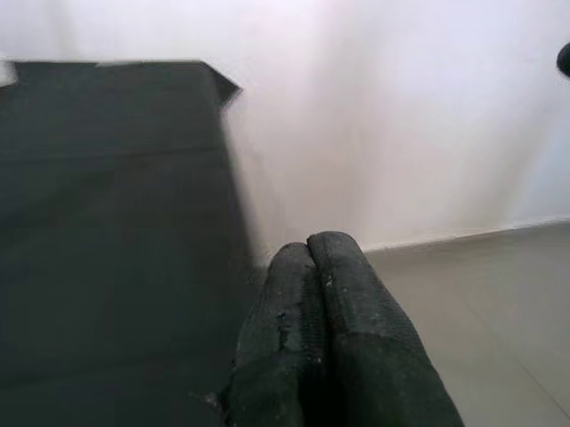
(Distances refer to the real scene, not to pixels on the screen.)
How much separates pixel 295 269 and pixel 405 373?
0.028 meters

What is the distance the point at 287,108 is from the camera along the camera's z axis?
80.7 centimetres

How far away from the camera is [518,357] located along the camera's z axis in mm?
886

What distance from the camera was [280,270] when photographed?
0.075 metres

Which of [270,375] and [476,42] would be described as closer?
[270,375]

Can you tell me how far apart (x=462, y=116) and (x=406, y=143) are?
151mm

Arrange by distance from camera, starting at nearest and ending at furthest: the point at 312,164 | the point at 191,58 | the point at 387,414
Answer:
the point at 387,414 → the point at 191,58 → the point at 312,164

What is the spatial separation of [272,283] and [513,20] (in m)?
0.983

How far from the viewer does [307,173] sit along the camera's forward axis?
2.981 ft

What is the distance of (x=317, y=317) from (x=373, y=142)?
876 mm

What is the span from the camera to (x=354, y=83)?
2.645 feet

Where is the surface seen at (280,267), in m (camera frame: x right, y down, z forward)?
(-0.001, 0.011, 0.076)

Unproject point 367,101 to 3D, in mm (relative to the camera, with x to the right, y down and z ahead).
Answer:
(183, -255, 835)

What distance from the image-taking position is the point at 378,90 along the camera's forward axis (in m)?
0.825

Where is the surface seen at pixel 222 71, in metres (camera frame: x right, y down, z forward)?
(-0.133, -0.285, 0.731)

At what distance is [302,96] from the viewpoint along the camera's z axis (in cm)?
79.8

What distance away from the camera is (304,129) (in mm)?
843

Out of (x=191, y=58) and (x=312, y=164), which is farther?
(x=312, y=164)

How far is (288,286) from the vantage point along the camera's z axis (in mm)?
70

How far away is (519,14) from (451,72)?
0.176 metres

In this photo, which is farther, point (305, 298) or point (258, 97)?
point (258, 97)

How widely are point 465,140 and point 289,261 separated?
1.002 metres

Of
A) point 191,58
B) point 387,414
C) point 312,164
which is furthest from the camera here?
point 312,164
